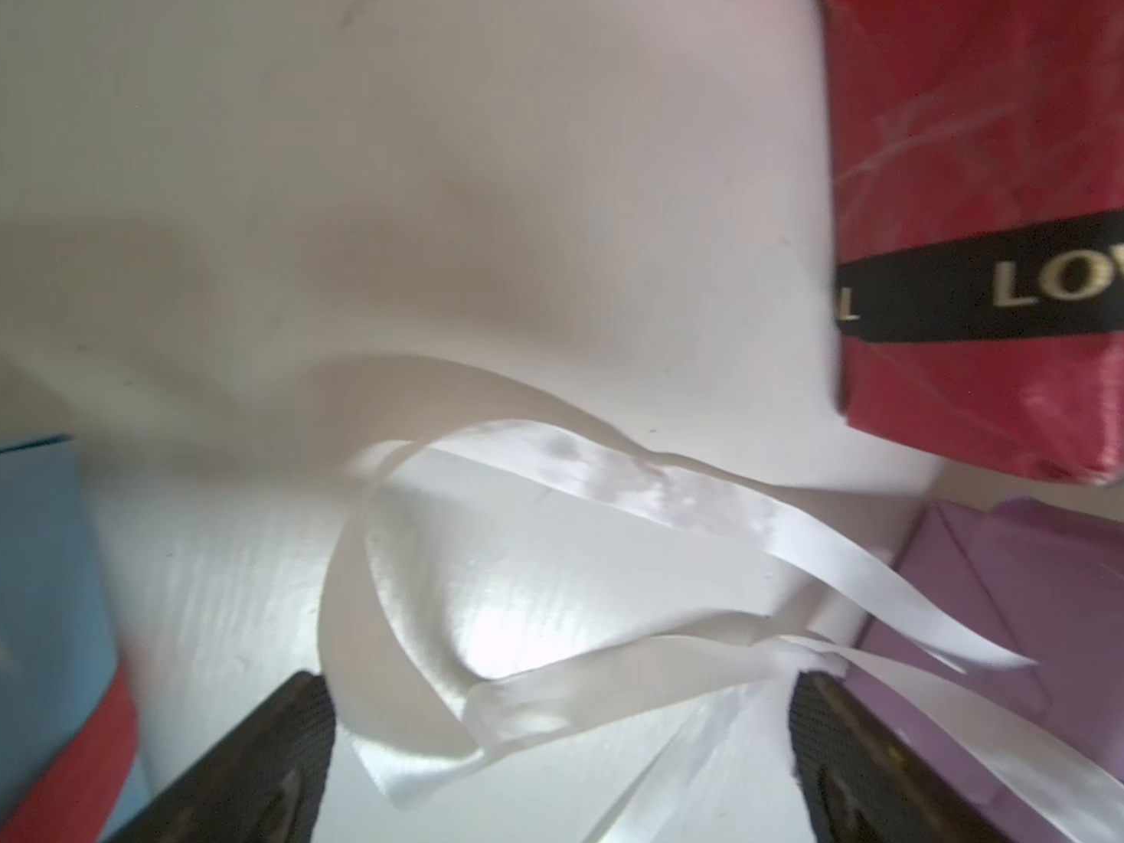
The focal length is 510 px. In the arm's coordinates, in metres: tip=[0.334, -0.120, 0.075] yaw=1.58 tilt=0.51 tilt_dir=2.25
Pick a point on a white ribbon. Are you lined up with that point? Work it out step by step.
White ribbon: at (586, 490)
Spot straight below the gripper: (480, 561)
Offset right in the picture ≈ 0.033 m
Offset up in the picture ≈ 0.017 m
Picture right, in the arm's axes = (cos(yaw), sin(yaw)) = (cos(1.58), sin(1.58)) = (-0.009, 1.000)
Picture up, in the arm's axes = (-sin(yaw), cos(yaw)) = (-1.000, -0.009)
Move = offset right * picture right + offset up * picture up = 0.033 * (-0.009, 1.000) + 0.017 * (-1.000, -0.009) = (-0.017, 0.033) m
New position = tip + move = (0.334, -0.120) + (-0.017, 0.033) = (0.317, -0.087) m
Distance to move = sqrt((-0.017)^2 + 0.033^2) = 0.037 m
Lined up (within 0.02 m)? 0.037 >= 0.02, so no
